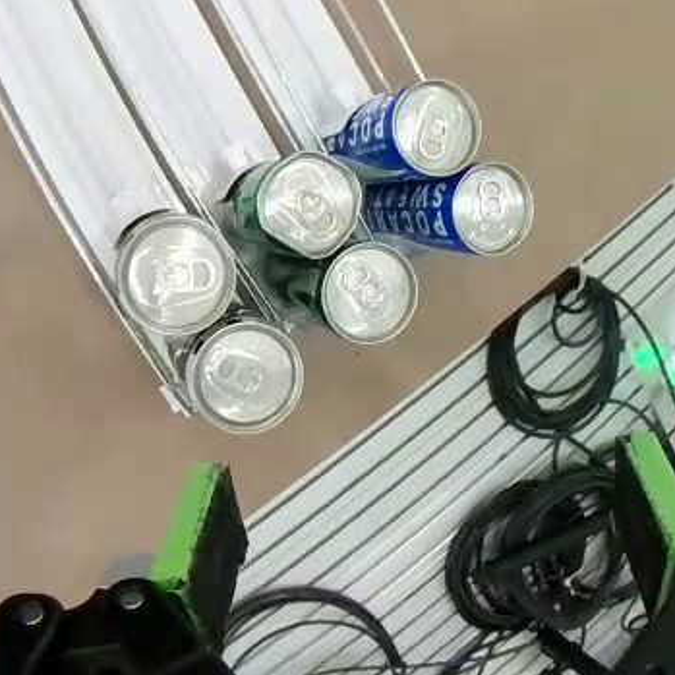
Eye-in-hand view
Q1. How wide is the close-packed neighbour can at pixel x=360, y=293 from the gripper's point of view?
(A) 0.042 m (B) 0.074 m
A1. A

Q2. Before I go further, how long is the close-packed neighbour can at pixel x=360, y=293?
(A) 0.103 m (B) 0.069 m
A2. B

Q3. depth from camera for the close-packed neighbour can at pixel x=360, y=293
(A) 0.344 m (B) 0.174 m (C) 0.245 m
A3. A

